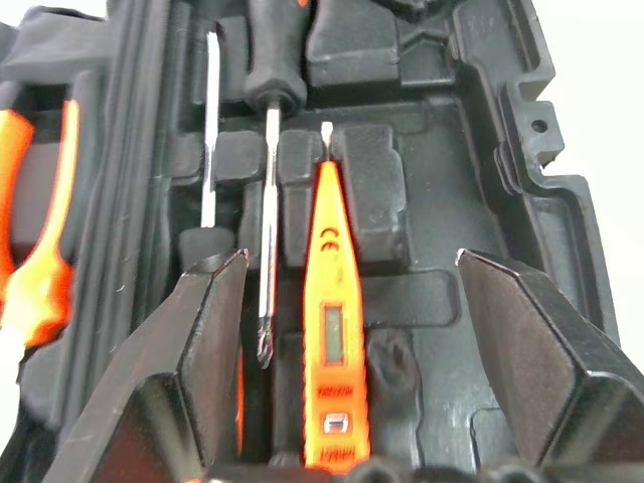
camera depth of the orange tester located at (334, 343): 4.2 inches
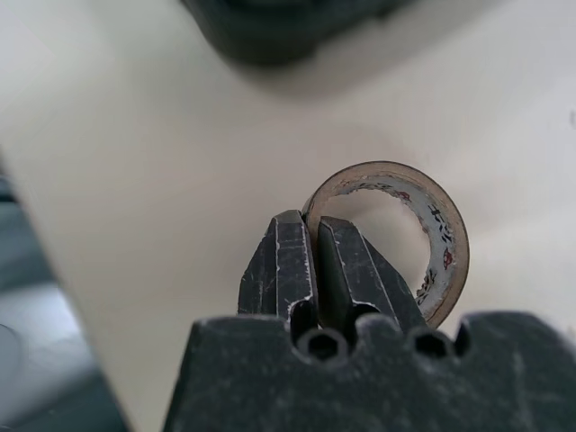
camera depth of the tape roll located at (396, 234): 4.5 inches
